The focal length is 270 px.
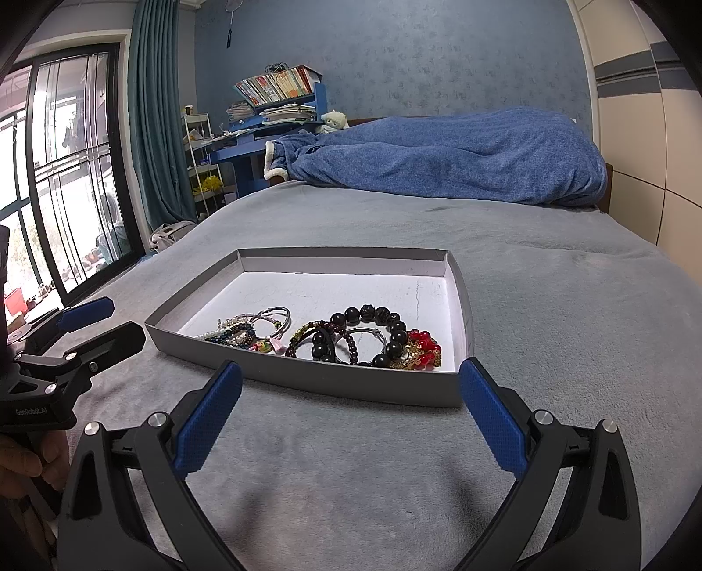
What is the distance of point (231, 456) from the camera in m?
0.137

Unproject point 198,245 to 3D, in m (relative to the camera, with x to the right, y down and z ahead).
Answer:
(-0.331, -0.094, 0.527)

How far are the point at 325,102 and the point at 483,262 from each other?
1.752 m

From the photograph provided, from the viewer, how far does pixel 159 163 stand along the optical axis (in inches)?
59.04

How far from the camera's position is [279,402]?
178 millimetres

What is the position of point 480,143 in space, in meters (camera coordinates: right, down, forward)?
(0.512, -0.555, 0.839)

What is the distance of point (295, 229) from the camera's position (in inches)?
22.15

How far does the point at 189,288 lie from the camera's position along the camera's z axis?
0.931 feet

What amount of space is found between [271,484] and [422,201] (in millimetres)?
775

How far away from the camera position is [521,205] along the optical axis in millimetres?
669

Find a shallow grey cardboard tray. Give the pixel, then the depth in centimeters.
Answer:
(306, 378), 17.5 centimeters

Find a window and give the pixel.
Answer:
(52, 176)

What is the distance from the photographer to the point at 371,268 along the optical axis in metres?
0.330

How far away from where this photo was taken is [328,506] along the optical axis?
11.0 centimetres

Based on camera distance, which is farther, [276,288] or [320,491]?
[276,288]

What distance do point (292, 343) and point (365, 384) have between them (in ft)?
0.280

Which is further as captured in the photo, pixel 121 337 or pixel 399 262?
pixel 399 262

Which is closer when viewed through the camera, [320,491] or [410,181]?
[320,491]

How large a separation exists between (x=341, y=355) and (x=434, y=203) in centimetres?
62.4
